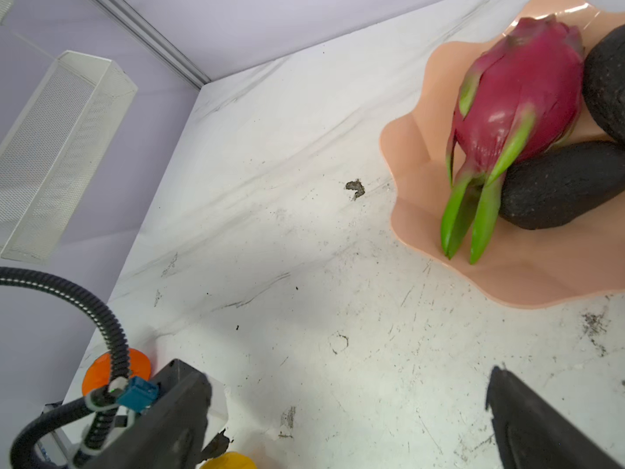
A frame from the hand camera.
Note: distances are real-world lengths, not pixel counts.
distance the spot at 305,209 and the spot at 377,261 Approximately 136 mm.
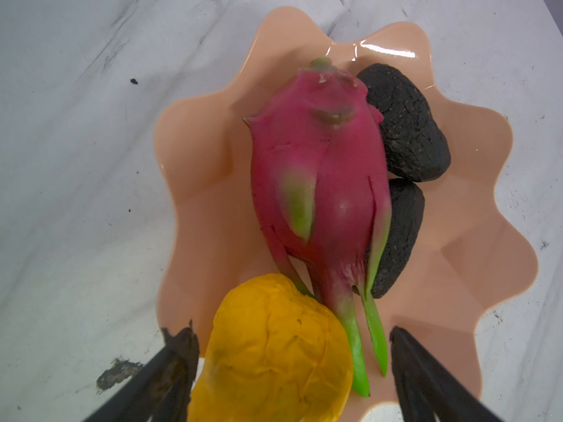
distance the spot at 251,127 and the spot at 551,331 Approximately 343 mm.
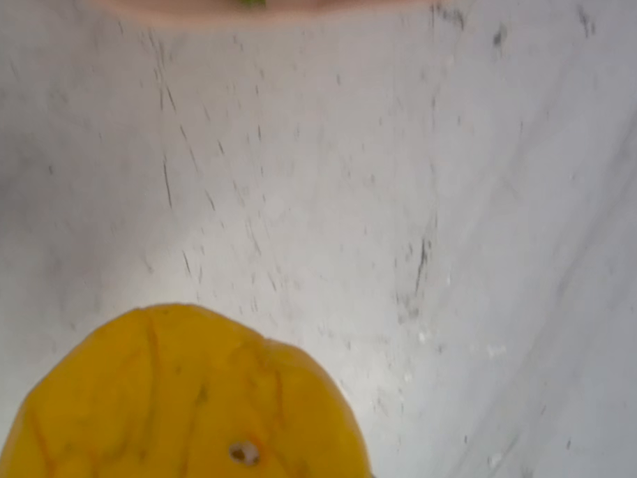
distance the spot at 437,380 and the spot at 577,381 Approximately 69 mm.
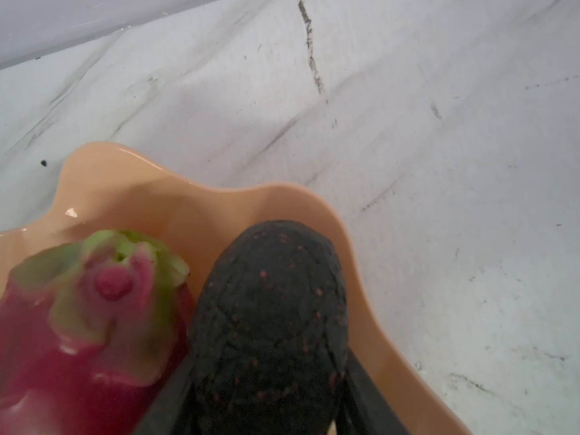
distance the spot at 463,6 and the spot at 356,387 Approximately 226 mm.
